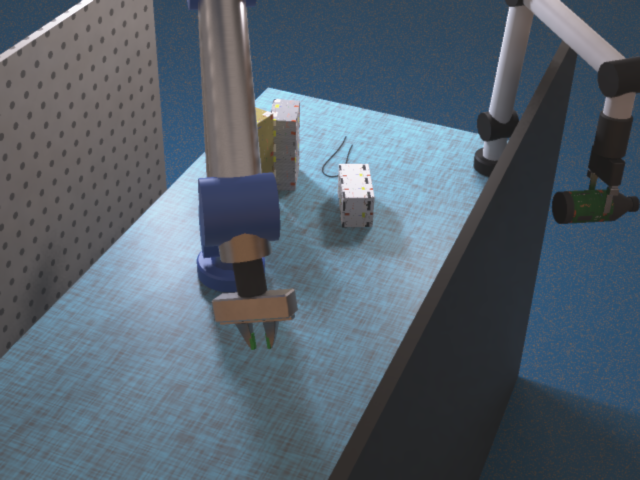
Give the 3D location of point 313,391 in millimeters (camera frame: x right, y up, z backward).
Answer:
(-11, -255, -1762)

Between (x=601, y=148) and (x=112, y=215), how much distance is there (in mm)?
1337

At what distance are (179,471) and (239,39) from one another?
26.42 inches

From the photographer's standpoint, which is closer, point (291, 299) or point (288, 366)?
point (291, 299)

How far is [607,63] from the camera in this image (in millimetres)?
1842

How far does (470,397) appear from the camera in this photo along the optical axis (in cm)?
202.1

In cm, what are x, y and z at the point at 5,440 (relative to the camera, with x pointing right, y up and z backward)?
(-49.8, -31.7, -165.7)

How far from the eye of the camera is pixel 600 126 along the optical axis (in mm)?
1893

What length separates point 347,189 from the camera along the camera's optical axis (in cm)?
213.2

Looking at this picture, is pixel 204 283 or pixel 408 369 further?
pixel 204 283

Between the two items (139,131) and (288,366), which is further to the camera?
(139,131)

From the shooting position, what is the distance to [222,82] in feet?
5.13

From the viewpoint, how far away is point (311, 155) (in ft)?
7.80

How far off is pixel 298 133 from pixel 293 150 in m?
0.06

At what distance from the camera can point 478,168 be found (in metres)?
2.32

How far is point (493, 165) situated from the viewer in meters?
2.30

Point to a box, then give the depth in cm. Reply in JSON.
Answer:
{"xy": [286, 142], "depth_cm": 218.5}

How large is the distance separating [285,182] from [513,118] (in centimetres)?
51.1
